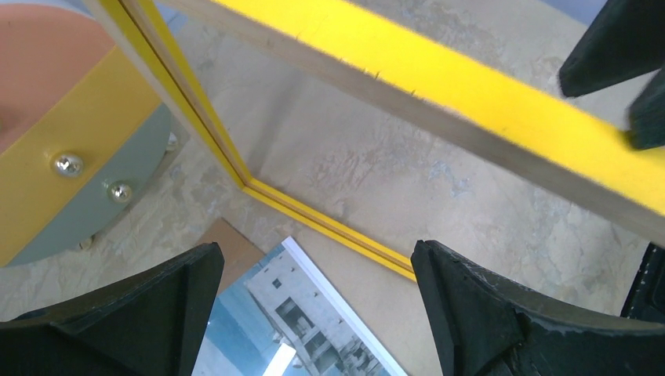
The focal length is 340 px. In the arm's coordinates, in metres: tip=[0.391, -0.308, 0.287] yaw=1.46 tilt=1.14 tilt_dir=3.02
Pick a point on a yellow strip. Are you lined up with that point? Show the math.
Yellow strip: at (89, 124)
Going straight down, the gripper lands at: (323, 280)
Error right in the image ≈ -0.202 m
Error up in the image ≈ 0.119 m
Image right, in the arm's axes = (cos(yaw), sin(yaw)) = (cos(1.46), sin(1.46)) = (0.111, 0.994)
Image up, in the arm's axes = (-sin(yaw), cos(yaw)) = (-0.994, 0.111)
Move = error right · image right + error up · image up = -0.202 · (0.111, 0.994) + 0.119 · (-0.994, 0.111) = (-0.141, -0.188) m
Goal = tip + move = (0.391, -0.308) + (-0.141, -0.188) = (0.250, -0.496) m
Distance to move = √((-0.141)² + (-0.188)²) = 0.235 m
Lined up (within 0.02 m)? 0.235 ≥ 0.02, so no
